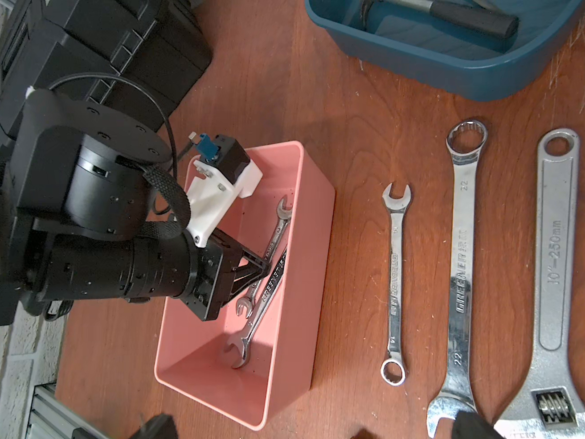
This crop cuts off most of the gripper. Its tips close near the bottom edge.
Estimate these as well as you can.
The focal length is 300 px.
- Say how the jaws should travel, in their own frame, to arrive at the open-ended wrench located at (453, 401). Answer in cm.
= right by 10.8, down by 11.5, forward by 11.0
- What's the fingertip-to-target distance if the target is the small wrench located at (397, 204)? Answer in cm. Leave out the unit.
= 23.5
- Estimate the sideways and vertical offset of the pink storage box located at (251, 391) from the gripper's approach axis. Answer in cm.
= left by 7.2, down by 16.4
